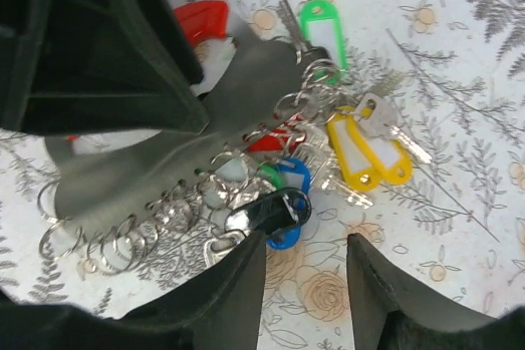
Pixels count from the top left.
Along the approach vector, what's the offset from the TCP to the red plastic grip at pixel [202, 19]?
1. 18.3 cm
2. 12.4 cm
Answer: 2. 12.4 cm
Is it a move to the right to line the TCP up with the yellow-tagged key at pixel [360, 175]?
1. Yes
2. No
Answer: 1. Yes
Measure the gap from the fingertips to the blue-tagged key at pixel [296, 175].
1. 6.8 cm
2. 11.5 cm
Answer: 1. 6.8 cm
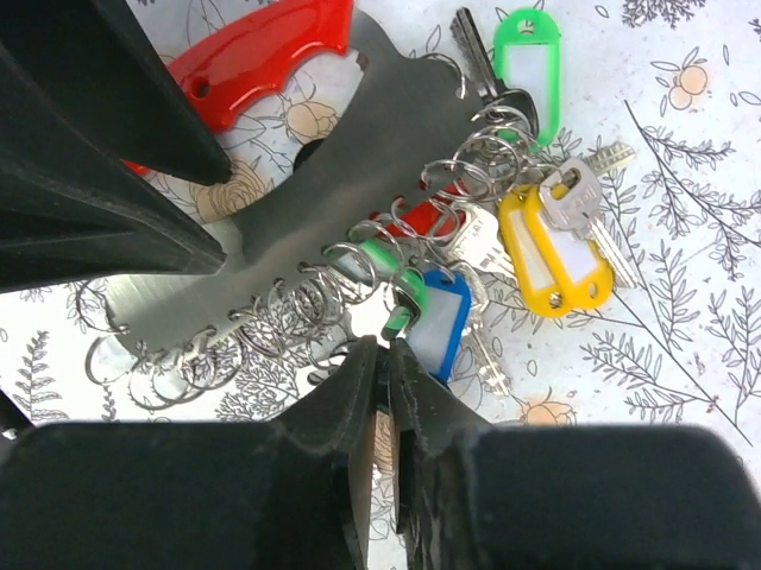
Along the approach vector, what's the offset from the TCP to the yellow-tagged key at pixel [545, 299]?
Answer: 2.1 cm
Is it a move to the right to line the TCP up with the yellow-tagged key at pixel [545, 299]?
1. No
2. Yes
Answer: 2. Yes
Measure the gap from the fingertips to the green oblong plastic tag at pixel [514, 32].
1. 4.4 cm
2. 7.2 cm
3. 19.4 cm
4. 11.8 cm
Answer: 4. 11.8 cm
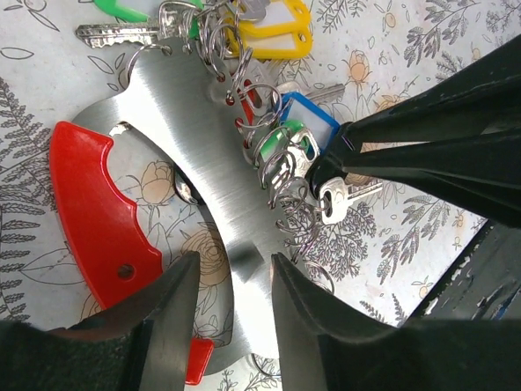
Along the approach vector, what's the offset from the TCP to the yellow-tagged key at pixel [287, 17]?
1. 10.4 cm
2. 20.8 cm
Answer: 1. 10.4 cm
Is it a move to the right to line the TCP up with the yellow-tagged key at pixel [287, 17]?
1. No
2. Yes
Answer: 2. Yes
